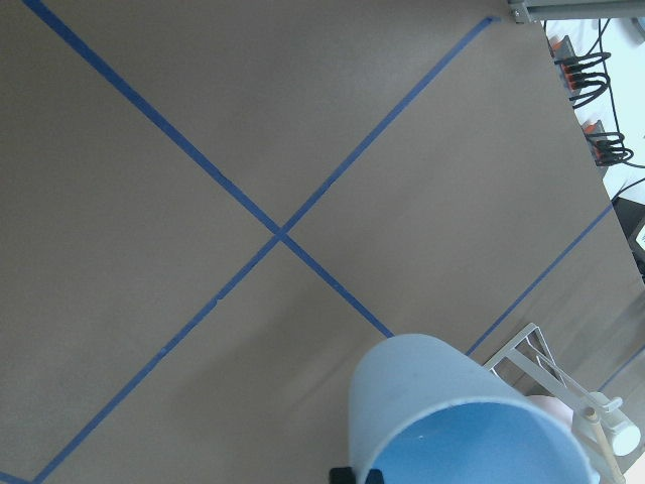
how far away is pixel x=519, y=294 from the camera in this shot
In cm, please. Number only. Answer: 74.5
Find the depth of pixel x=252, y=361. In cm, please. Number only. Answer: 57.9
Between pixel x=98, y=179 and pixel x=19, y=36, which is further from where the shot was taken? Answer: pixel x=98, y=179
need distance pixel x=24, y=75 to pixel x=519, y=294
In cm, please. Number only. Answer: 69.9
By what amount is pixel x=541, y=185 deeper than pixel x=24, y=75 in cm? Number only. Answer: 29.3
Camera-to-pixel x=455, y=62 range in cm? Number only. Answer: 54.0
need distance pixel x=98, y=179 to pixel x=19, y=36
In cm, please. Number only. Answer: 12.7
